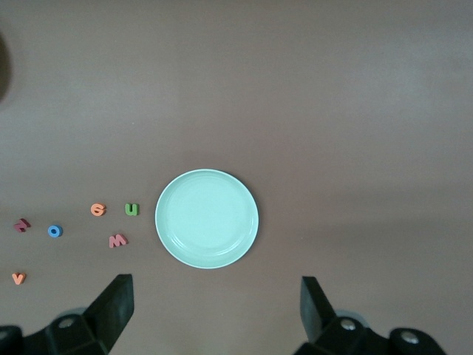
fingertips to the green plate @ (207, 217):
40.6 cm
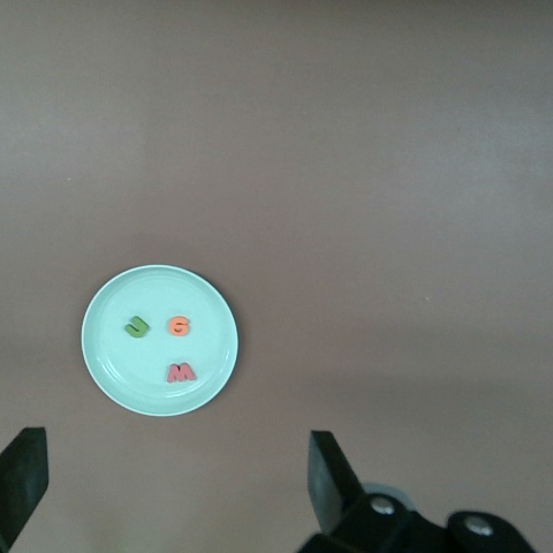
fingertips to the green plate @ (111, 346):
43.9 cm
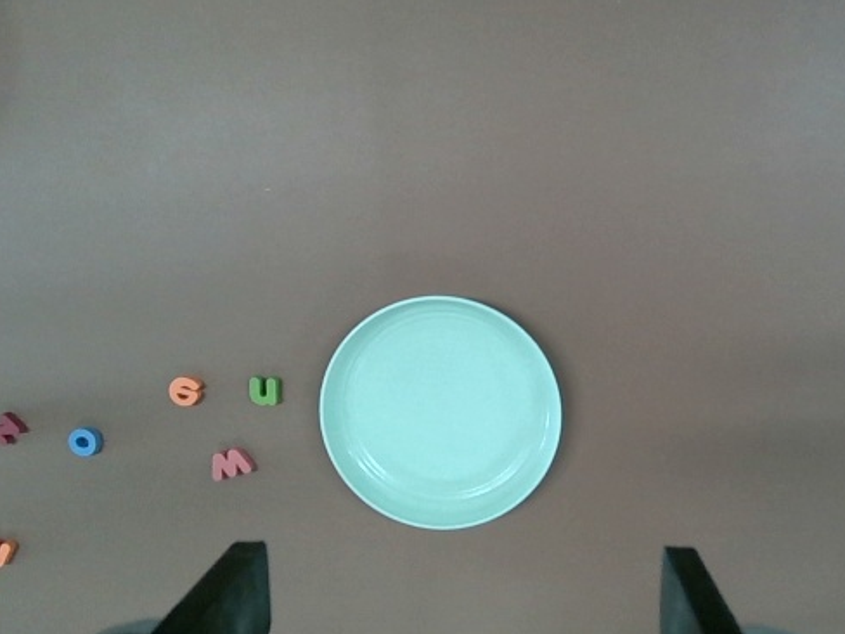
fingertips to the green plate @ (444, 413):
40.7 cm
